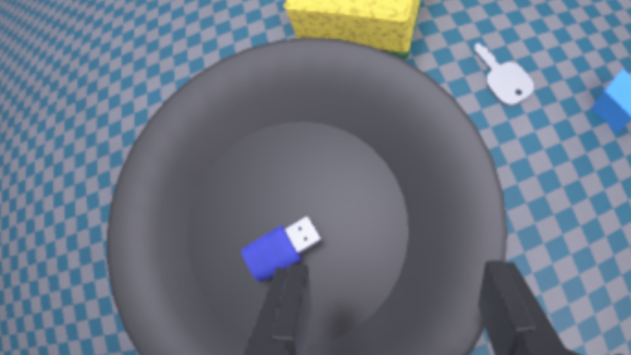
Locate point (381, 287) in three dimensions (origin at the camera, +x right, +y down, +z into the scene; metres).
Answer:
(0.028, 0.049, 0.173)

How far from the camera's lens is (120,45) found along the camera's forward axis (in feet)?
0.86

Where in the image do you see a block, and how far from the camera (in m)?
(620, 102), 0.155 m

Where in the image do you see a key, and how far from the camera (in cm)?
(504,80), 18.9 cm

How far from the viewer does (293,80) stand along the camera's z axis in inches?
8.06

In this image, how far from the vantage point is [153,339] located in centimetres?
17.5

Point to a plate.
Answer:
(365, 201)

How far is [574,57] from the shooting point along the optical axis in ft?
0.61

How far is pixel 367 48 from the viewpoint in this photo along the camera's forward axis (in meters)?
0.19

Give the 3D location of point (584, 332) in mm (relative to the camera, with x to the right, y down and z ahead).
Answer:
(118, 74, 148)

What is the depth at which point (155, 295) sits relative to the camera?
186mm

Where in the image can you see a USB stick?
(280, 249)

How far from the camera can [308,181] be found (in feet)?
0.64

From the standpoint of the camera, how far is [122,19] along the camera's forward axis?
27.1cm
